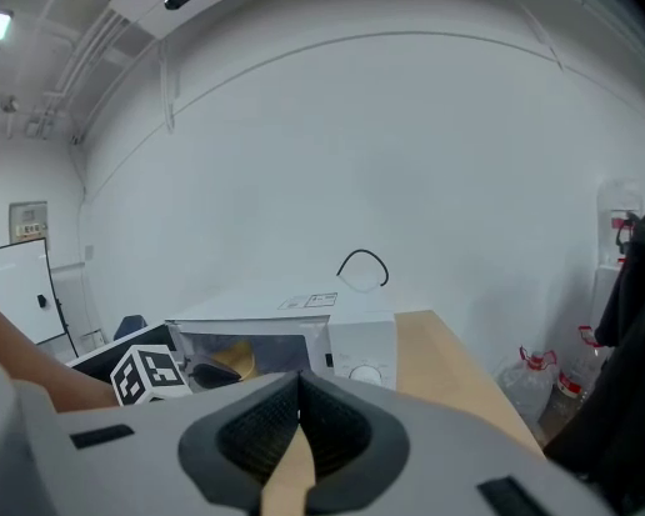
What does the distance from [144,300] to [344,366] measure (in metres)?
1.579

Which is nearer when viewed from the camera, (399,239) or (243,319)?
(243,319)

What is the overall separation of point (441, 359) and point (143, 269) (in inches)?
66.49

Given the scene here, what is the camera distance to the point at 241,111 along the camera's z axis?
76.9cm

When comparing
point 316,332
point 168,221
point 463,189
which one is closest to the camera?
point 316,332

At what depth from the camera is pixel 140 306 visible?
104.8 centimetres

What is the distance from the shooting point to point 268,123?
75.8 centimetres

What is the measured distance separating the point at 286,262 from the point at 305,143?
1.723 feet

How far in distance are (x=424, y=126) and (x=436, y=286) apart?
659 millimetres

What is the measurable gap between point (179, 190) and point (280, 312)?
3.478ft

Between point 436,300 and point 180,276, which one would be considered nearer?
point 436,300

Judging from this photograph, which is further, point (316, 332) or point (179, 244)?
point (179, 244)

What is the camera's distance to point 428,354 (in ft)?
1.507

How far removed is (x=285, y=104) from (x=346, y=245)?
0.707m

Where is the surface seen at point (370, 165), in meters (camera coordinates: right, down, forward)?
(0.194, -0.369, 0.718)

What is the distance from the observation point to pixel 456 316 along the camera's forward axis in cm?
72.4

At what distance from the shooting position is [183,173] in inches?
33.63

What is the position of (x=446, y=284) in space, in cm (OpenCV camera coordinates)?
(52.2, 10.1, 71.9)

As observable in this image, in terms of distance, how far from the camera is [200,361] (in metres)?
0.245

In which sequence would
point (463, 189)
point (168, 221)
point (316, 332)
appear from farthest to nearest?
point (168, 221) > point (463, 189) > point (316, 332)

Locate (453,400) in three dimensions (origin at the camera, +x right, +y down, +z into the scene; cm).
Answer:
(27.2, 27.7, 28.2)

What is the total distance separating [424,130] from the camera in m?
0.665

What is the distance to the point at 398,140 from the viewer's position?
688 millimetres
